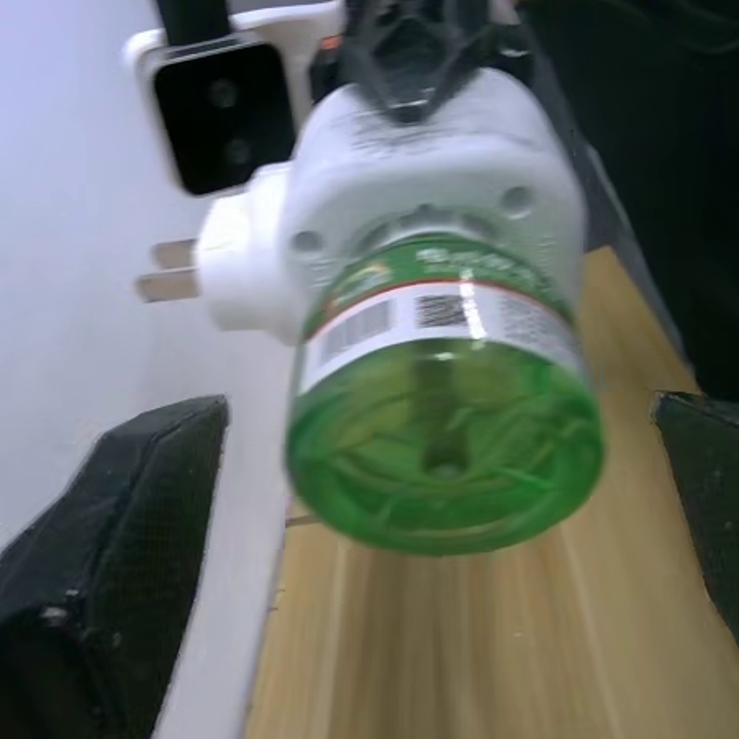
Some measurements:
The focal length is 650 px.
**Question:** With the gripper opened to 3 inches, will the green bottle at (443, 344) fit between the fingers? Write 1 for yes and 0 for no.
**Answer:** 1

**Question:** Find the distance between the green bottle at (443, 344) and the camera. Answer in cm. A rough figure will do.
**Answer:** I'd estimate 8 centimeters.

